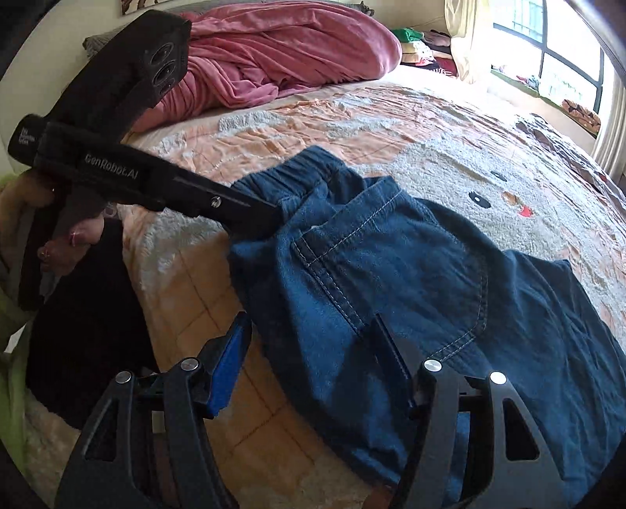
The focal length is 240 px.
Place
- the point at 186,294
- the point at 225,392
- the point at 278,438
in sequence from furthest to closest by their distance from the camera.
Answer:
the point at 186,294 > the point at 278,438 > the point at 225,392

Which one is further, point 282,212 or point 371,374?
point 282,212

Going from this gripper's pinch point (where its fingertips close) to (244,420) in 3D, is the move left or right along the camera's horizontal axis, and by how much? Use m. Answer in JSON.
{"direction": "left", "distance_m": 0.037}

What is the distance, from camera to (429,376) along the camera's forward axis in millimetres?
65

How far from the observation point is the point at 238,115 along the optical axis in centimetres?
38.0

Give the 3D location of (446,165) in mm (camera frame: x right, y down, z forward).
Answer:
(185, -125, 272)

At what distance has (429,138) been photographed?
0.33 metres

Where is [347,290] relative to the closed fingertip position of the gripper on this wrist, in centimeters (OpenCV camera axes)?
(1.7, -2.0, -1.0)

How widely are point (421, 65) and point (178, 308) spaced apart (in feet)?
7.29

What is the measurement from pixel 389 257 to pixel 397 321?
1.42 inches

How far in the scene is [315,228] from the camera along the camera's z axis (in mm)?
126

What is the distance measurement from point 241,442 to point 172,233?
176mm

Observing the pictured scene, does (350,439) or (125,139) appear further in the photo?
(125,139)

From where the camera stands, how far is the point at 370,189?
14.4 centimetres

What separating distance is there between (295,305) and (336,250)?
1.45 inches

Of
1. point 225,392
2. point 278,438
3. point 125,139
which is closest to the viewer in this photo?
point 225,392

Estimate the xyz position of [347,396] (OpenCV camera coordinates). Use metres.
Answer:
(0.016, 0.062, 0.094)

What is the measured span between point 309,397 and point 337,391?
0.042ft

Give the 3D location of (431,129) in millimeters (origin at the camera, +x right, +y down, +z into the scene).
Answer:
(228, -243, 367)

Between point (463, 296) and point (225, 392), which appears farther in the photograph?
point (463, 296)

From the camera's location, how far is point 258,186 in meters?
0.14

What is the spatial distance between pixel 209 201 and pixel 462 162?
0.34 meters

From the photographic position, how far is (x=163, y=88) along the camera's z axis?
11.6 centimetres

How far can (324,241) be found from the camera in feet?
0.41

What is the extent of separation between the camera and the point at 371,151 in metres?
0.29

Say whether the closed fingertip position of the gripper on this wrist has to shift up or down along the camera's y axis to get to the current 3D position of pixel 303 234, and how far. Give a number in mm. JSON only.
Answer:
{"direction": "up", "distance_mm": 49}

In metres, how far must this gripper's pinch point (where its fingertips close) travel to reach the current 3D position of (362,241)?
0.05
